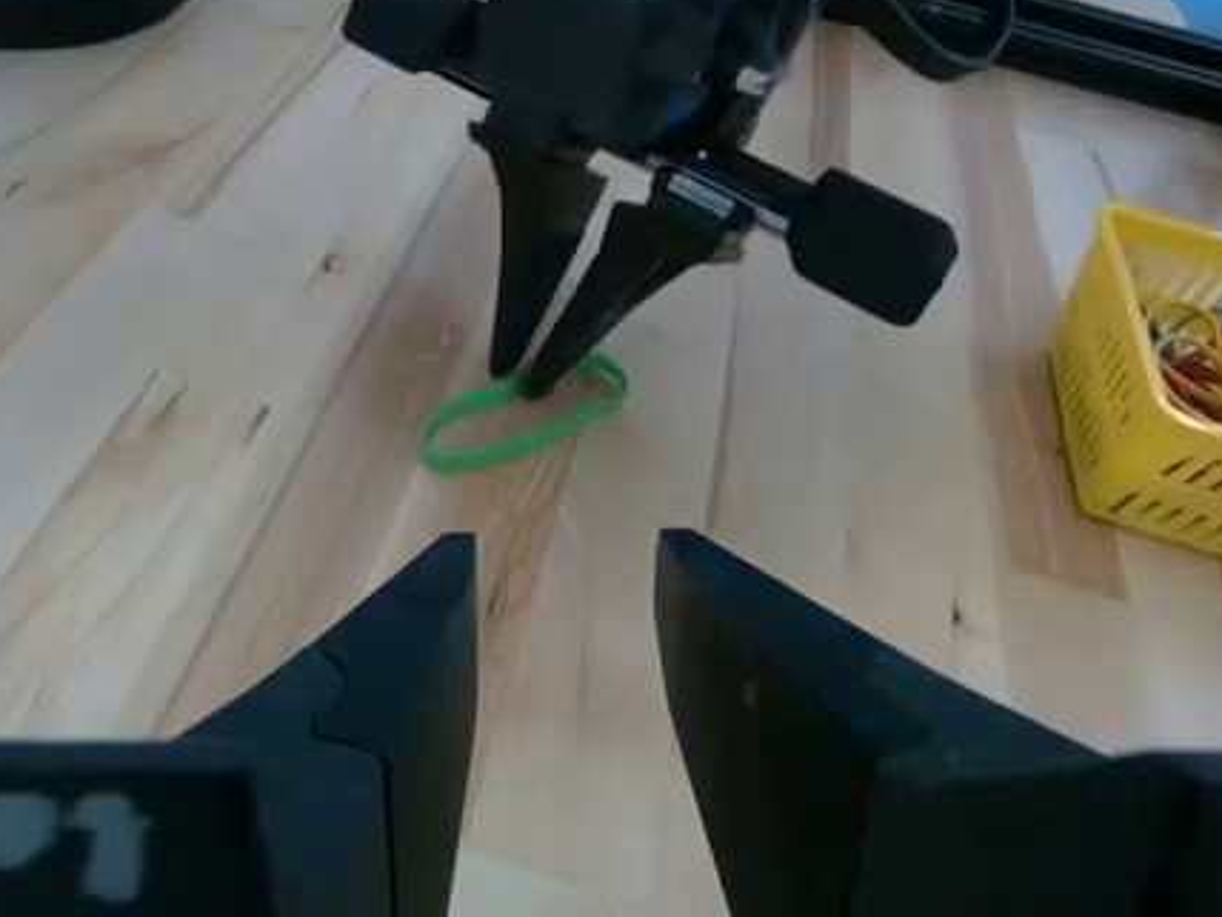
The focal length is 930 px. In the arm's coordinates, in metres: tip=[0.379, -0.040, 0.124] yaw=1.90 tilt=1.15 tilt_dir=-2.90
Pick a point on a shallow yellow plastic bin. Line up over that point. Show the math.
Shallow yellow plastic bin: pixel (1200, 484)
Where the gripper would land: below the image
Gap right in the image ≈ 0.219 m
Gap up in the image ≈ 0.114 m
Image right, in the arm's axes = (cos(yaw), sin(yaw)) = (cos(1.90), sin(1.90)) = (-0.323, 0.946)
Image up, in the arm's axes = (-sin(yaw), cos(yaw)) = (-0.946, -0.323)
Move = gap right * image right + gap up * image up = 0.219 * (-0.323, 0.946) + 0.114 * (-0.946, -0.323) = (-0.179, 0.170) m
Target = tip + move = (0.379, -0.040) + (-0.179, 0.170) = (0.200, 0.130) m
Distance to move = sqrt((-0.179)^2 + 0.170^2) = 0.247 m
Lined up already (within 0.02 m)? 0.247 >= 0.02, so no
